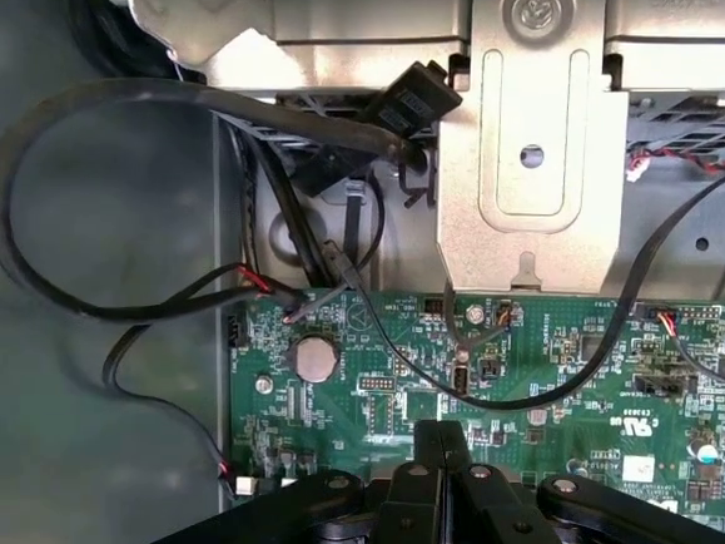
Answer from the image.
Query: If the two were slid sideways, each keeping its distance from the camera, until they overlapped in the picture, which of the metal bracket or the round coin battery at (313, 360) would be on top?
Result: The metal bracket
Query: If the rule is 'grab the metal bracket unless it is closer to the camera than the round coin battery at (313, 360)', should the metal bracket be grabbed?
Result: No
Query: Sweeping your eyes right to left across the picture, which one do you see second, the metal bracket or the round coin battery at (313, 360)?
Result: The round coin battery
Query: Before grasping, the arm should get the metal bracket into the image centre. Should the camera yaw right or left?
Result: Right
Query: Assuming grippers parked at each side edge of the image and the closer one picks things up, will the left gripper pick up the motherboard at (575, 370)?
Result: No
